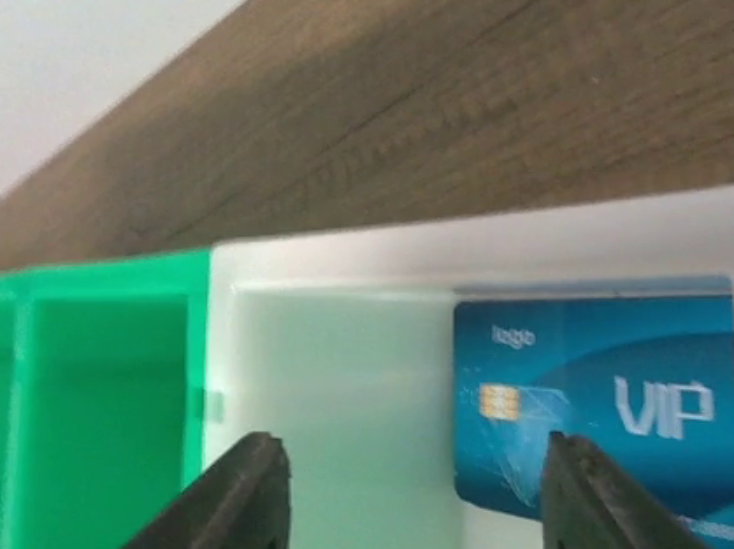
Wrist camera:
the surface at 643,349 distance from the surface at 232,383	90 mm
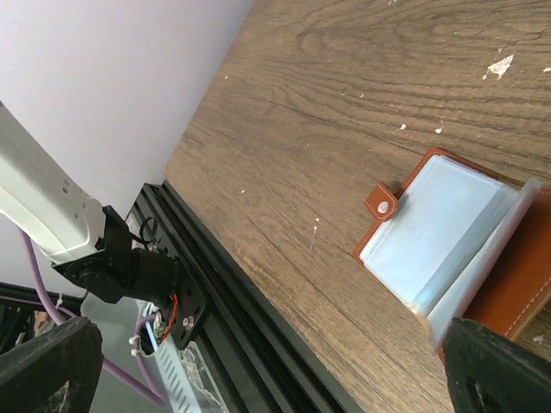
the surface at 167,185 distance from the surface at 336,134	411 mm
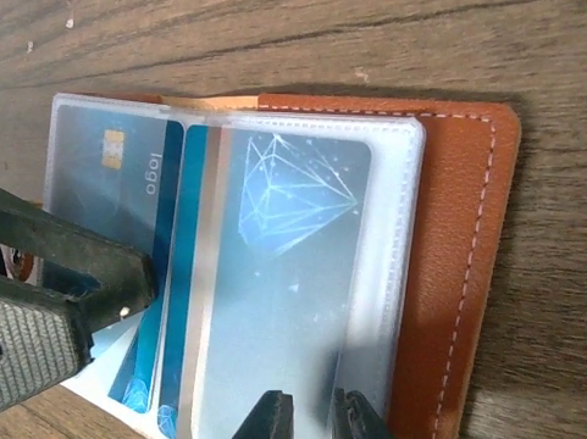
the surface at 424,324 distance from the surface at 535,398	23 mm
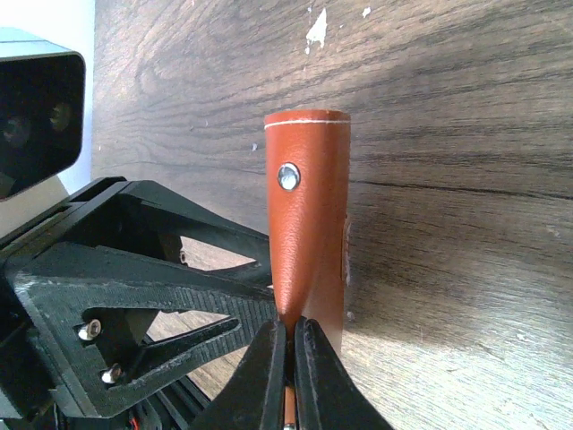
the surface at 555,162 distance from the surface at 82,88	160 mm
